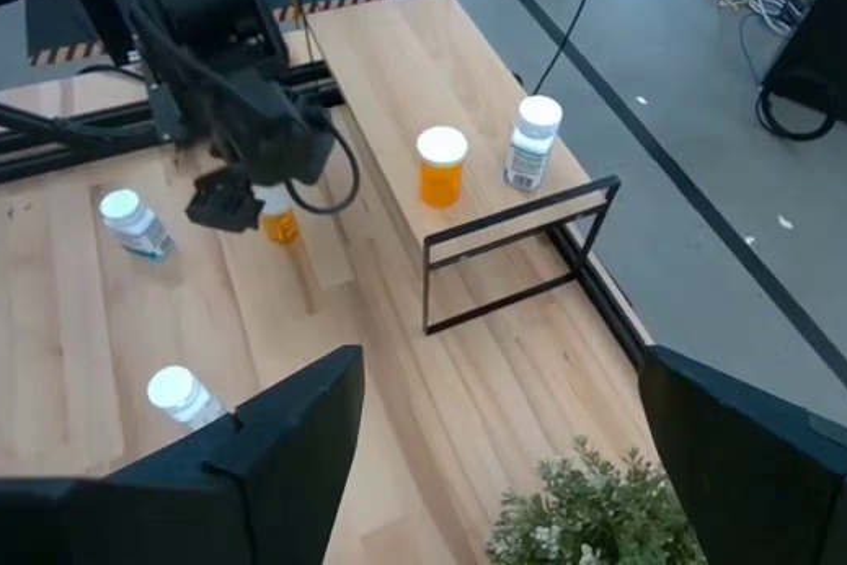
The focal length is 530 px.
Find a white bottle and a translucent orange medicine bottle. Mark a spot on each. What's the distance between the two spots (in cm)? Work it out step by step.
White bottle: at (539, 118), depth ~ 47.3 cm
Translucent orange medicine bottle: at (441, 141), depth ~ 47.5 cm
Difference across the image ~ 9.0 cm
Depth difference = 47.5 - 47.3 = 0.2 cm
Distance = sqrt(difference across the image**2 + depth difference**2) = sqrt(9.0**2 + 0.2**2) = 9.0 cm
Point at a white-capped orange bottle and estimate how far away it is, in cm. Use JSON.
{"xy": [278, 222], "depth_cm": 62.5}
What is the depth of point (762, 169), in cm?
198.9
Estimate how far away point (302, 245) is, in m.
0.66
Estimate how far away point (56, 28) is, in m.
2.12
